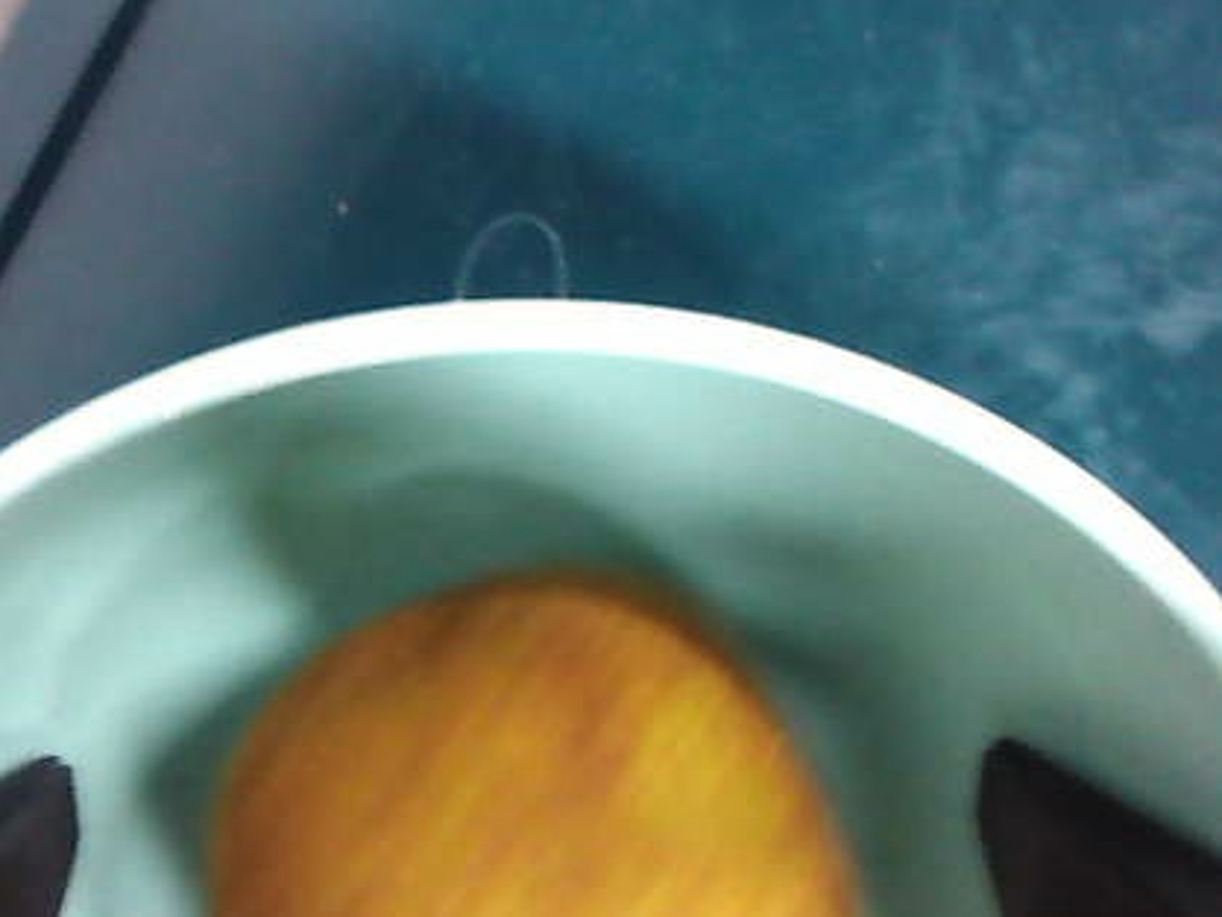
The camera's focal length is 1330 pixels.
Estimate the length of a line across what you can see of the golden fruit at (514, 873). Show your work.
True span ≈ 5.8 cm
Edges: (209, 873), (851, 873)
Span in pixels = 851 − 209 = 642 px
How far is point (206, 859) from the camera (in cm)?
12.9
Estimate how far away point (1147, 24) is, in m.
0.153
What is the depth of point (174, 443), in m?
0.098
